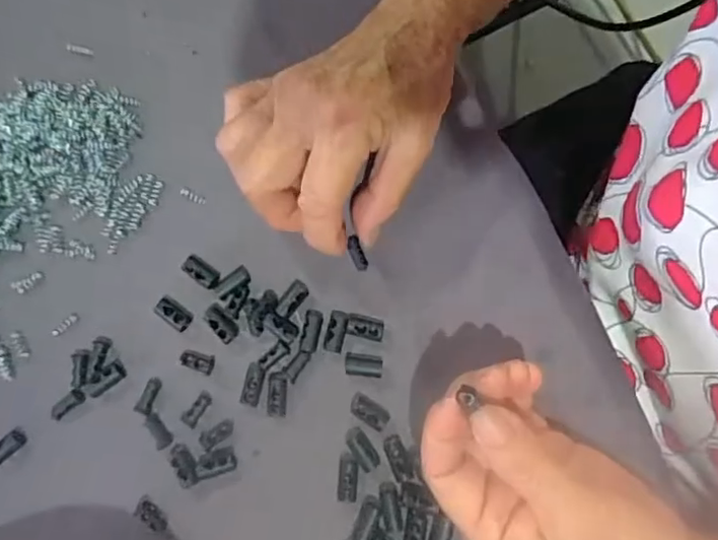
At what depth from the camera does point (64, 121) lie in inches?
12.23

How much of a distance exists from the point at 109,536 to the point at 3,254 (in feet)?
0.50

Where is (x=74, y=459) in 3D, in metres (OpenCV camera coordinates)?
(-0.140, 0.093, 0.290)

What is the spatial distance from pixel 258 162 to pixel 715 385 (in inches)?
9.15

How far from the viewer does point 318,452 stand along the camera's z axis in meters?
0.29

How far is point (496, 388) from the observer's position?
0.817ft

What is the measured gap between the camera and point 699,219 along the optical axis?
0.24 meters

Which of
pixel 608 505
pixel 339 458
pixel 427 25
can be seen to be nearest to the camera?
pixel 608 505

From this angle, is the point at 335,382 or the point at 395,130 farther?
the point at 335,382

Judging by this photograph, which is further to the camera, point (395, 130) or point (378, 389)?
point (378, 389)

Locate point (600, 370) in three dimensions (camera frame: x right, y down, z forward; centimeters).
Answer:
(12.3, 5.1, 30.0)

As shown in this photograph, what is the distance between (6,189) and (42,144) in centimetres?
3.0

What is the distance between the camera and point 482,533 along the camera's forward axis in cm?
24.3

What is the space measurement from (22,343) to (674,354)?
326 millimetres

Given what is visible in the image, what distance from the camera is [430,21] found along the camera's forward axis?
256 millimetres

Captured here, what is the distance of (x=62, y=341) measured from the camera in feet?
0.98

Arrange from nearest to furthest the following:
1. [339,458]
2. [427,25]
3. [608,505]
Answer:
[608,505], [427,25], [339,458]

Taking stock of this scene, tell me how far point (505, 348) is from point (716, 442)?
10.6 centimetres

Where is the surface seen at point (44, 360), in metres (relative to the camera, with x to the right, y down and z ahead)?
(-0.158, 0.046, 0.297)

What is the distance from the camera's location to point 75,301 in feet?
0.99

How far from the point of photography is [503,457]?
237 mm

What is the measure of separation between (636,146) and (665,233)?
69 mm

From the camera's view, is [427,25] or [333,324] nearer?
[427,25]
